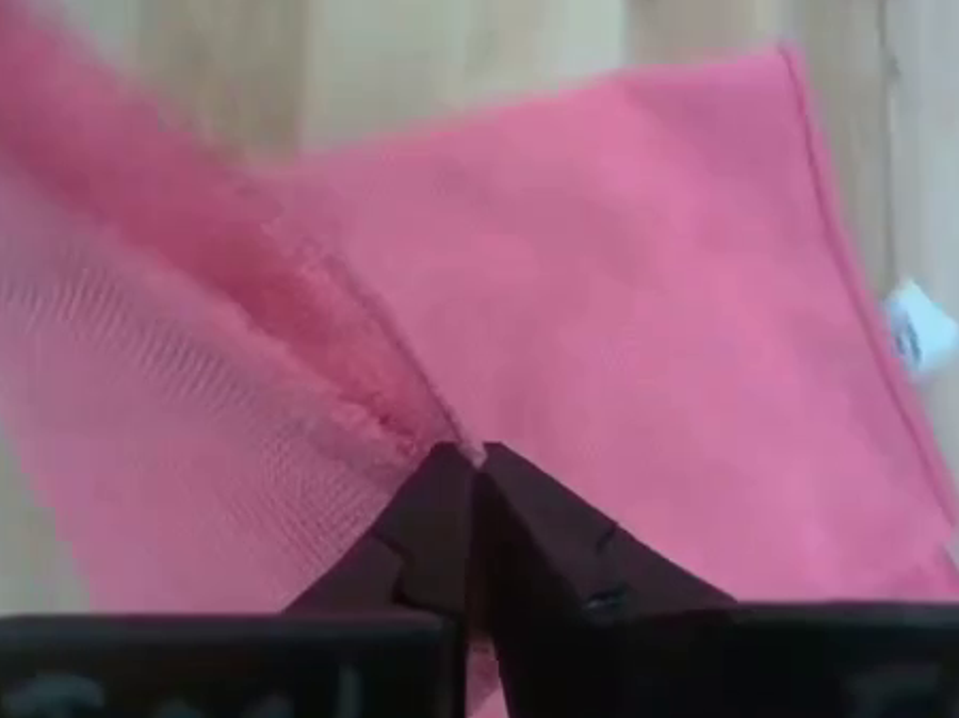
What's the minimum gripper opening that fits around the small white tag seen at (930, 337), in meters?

My estimate is 0.022m.

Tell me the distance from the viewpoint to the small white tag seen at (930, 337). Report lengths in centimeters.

The depth is 18.3cm.

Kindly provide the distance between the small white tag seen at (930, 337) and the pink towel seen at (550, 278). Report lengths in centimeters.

Estimated: 10.5cm.

